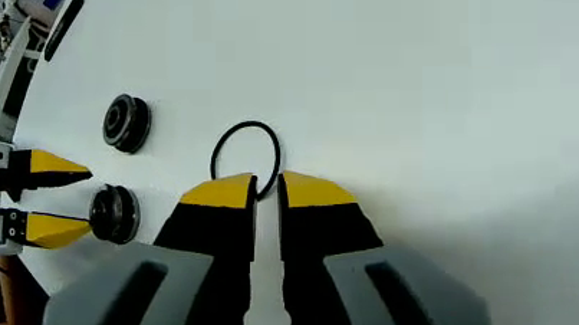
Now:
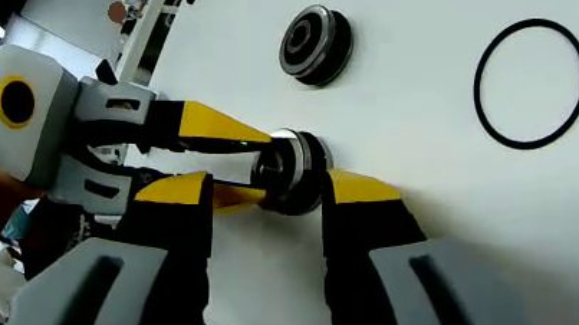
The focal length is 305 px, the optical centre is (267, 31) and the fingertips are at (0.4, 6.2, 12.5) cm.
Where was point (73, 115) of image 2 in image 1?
out of view
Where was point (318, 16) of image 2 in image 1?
[125, 103]
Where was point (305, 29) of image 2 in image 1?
[116, 112]
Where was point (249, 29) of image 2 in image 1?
[89, 97]
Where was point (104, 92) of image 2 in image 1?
out of view
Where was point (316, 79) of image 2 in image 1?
[125, 149]
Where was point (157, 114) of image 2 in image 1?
[14, 161]
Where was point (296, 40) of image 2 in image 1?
[112, 120]
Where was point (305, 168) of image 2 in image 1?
[118, 210]
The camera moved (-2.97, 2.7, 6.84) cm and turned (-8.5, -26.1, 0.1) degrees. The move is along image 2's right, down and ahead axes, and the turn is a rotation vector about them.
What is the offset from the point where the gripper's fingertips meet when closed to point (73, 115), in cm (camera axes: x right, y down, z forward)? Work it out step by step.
Match in image 1: out of view, so can't triangulate
Depth by eye ~ 14.5 cm
Right of the camera ~ -11.1 cm
Down from the camera ~ 4.8 cm
Offset = (right, down, depth) - fingertips = (-11.1, 4.8, 14.5) - (0.4, 6.2, 12.5) = (-11.5, -1.4, 2.0) cm
Between the fingers? no
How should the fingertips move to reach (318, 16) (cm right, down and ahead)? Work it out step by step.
Match in image 1: (125, 103)
Lens distortion: too large to triangulate
Depth by eye ~ 15.9 cm
Right of the camera = (x - centre x) * depth / focal length = (318 - 267) * 15.9 / 305 = 2.7 cm
Down from the camera = (y - centre y) * depth / focal length = (16 - 31) * 15.9 / 305 = -0.8 cm
Offset = (right, down, depth) - fingertips = (2.7, -0.8, 15.9) - (0.4, 6.2, 12.5) = (2.3, -7.0, 3.4) cm
Between the fingers? no
